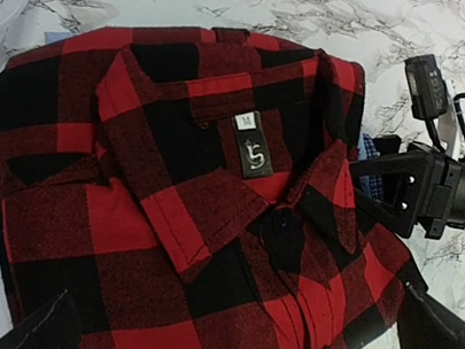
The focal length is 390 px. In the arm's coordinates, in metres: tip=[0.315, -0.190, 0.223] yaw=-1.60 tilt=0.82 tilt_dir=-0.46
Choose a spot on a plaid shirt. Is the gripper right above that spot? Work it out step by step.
Plaid shirt: at (207, 276)
Going straight down, the gripper lands at: (167, 284)
Offset right in the picture ≈ 0.019 m
Offset up in the picture ≈ 0.004 m
Picture right, in the arm's axes = (cos(yaw), sin(yaw)) = (cos(-1.60), sin(-1.60)) = (-0.029, -1.000)
Picture up, in the arm's axes = (-sin(yaw), cos(yaw)) = (1.000, -0.029)
Move = offset right × picture right + offset up × picture up = 0.019 × (-0.029, -1.000) + 0.004 × (1.000, -0.029) = (0.003, -0.019) m
New position = tip + move = (0.315, -0.190) + (0.003, -0.019) = (0.318, -0.209) m
Distance to move = √(0.003² + (-0.019)²) = 0.019 m
Lined up (within 0.02 m)? 0.019 < 0.02, so yes
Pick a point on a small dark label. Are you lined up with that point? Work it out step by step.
Small dark label: at (249, 132)
Going straight down, the gripper lands at: (167, 284)
Offset right in the picture ≈ 0.051 m
Offset up in the picture ≈ 0.081 m
Picture right, in the arm's axes = (cos(yaw), sin(yaw)) = (cos(-1.60), sin(-1.60)) = (-0.029, -1.000)
Picture up, in the arm's axes = (-sin(yaw), cos(yaw)) = (1.000, -0.029)
Move = offset right × picture right + offset up × picture up = 0.051 × (-0.029, -1.000) + 0.081 × (1.000, -0.029) = (0.080, -0.053) m
New position = tip + move = (0.315, -0.190) + (0.080, -0.053) = (0.395, -0.243) m
Distance to move = √(0.080² + (-0.053)²) = 0.096 m
Lined up (within 0.02 m)? 0.096 ≥ 0.02, so no
